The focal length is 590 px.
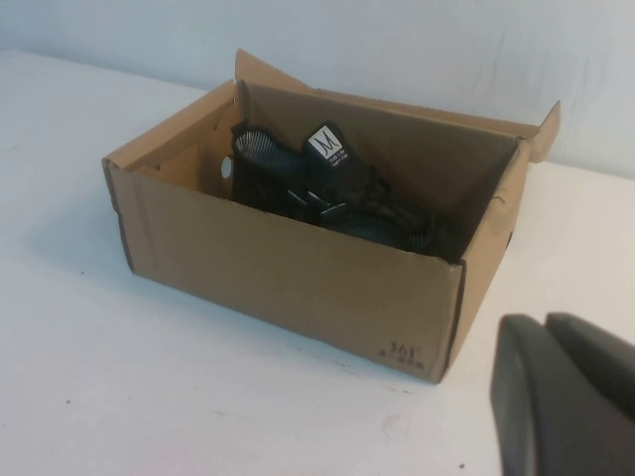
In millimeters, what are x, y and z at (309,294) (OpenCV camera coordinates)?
(0, 40, 481)

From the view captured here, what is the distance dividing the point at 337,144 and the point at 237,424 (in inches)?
11.14

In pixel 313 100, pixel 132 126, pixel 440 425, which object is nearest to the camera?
pixel 440 425

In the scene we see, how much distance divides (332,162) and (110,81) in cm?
57.2

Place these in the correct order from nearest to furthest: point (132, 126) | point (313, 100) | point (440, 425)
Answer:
point (440, 425), point (313, 100), point (132, 126)

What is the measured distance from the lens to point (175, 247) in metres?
0.531

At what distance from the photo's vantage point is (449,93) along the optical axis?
777 mm

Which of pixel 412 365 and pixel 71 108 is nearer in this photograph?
pixel 412 365

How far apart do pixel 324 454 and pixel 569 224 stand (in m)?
0.391

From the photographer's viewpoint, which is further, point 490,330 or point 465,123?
point 465,123

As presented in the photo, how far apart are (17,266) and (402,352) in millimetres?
395

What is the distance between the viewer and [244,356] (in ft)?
1.645

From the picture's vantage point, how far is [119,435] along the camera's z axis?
0.442 metres

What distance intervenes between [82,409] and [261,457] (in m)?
0.146

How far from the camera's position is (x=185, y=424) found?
1.471 feet

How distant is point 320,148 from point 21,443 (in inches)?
13.90

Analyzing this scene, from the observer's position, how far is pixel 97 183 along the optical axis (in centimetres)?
73.1

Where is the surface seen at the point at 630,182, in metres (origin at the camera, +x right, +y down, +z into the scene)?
(0.384, -0.074, 0.720)

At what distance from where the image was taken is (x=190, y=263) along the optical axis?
53.4 cm

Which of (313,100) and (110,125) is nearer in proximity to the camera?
(313,100)

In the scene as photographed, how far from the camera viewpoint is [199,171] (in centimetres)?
62.7

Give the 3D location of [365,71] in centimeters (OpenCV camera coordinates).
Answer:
(7.7, -23.5, 81.2)

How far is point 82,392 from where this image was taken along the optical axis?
0.474m
